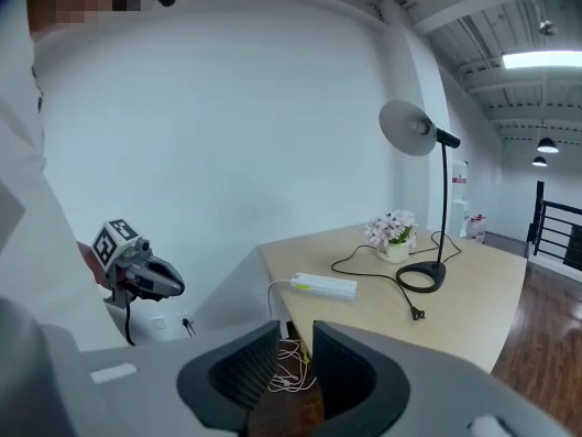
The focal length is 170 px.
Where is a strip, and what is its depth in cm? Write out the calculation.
Pixel: (324, 284)
Opposite edges: (290, 280), (357, 291)
Size in pixels = sqrt((357 - 290)**2 + (291 - 280)**2) = 68 px
Real size ~ 20.2 cm
Distance from the camera = focal length * real size / size in pixels = 170 * 20.2 / 68 = 50.5 cm
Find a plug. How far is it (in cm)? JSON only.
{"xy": [417, 315], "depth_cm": 32.1}
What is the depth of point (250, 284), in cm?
100.1
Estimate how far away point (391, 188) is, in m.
1.149
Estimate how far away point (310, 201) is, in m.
0.991
